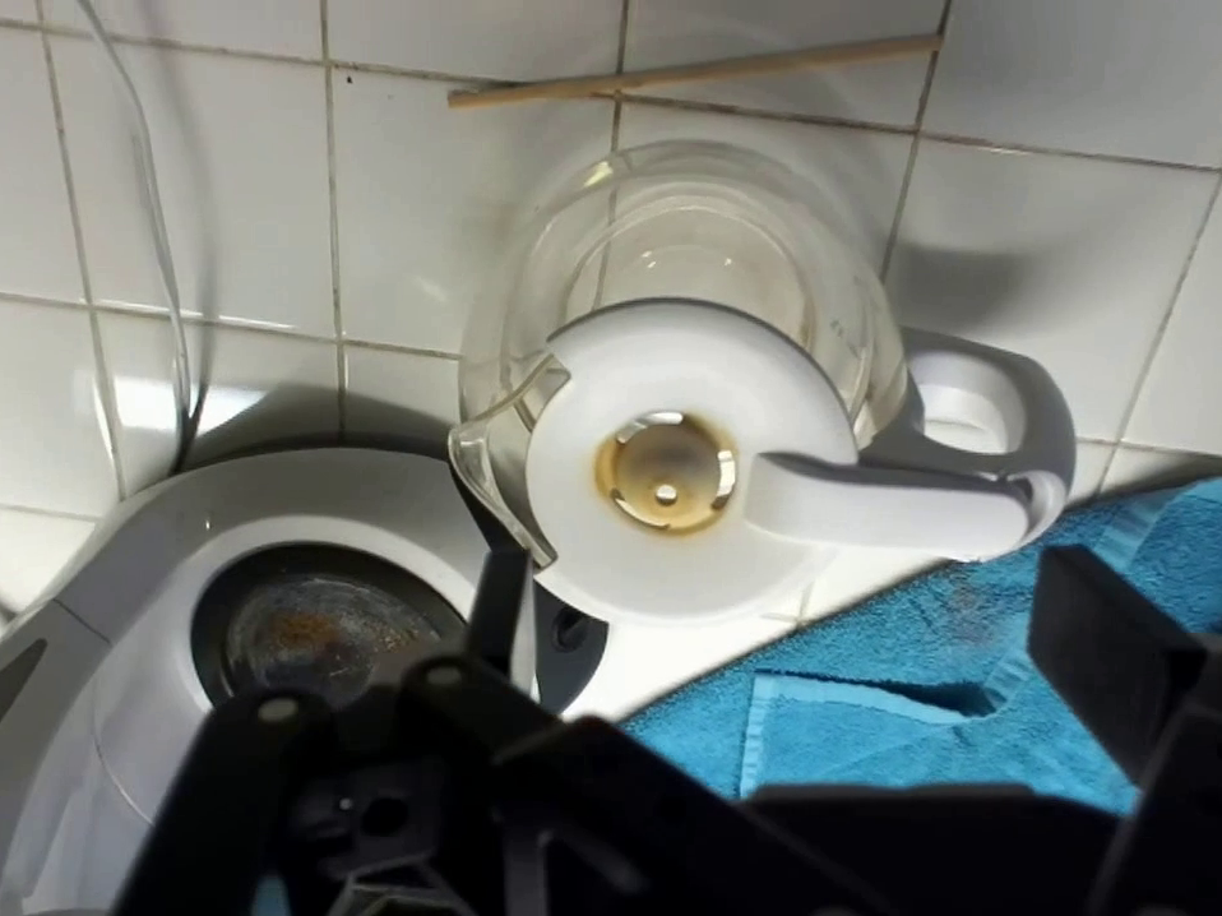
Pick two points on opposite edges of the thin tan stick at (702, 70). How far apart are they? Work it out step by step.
True size ≈ 18.1 cm
Edge pixels: (447, 102), (940, 42)
Apparent size = √((940 − 447)² + (102 − 42)²) = 497 px
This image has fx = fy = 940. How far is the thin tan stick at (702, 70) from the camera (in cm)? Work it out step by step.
Distance = focal length × true size ÷ apparent size = 940 × 18.1 ÷ 497 = 34.2 cm
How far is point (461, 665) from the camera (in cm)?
11.7
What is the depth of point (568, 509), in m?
0.275
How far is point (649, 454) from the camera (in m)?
0.266
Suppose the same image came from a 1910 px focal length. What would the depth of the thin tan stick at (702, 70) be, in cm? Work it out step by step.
Distance = focal length × true size ÷ apparent size = 1910 × 18.1 ÷ 497 = 69.6 cm
